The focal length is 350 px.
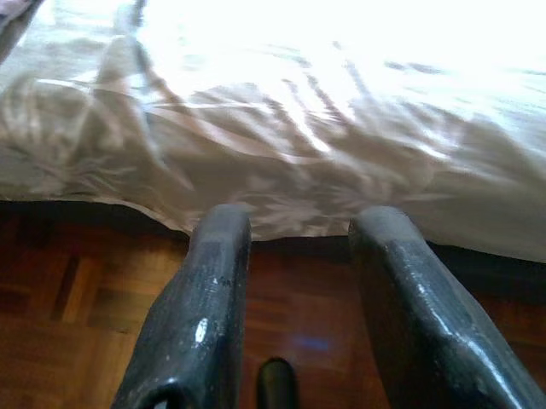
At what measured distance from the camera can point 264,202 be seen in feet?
1.271

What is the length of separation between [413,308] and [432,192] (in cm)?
30.1

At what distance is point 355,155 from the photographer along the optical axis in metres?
0.315

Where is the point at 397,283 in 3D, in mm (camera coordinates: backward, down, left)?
(-67, 16, -24)

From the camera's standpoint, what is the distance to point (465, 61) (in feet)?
1.016

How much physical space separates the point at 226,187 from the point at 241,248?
29.2cm

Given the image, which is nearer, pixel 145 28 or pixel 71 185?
pixel 145 28

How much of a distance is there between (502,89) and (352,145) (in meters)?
0.141

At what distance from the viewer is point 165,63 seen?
0.308 metres

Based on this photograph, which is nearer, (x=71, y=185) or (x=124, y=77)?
(x=124, y=77)

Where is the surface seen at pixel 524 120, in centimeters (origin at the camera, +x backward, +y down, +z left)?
(-29.9, -7.0, -21.9)

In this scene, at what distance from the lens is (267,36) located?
31.5 cm

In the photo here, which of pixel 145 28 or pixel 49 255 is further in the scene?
pixel 49 255

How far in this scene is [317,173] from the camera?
0.328 m

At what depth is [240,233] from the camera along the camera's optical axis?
0.083 meters

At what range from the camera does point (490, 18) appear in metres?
0.324

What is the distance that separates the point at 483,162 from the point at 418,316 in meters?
0.302

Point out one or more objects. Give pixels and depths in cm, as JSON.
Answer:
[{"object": "wooden floor", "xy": [78, 297], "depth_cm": 72.4}]
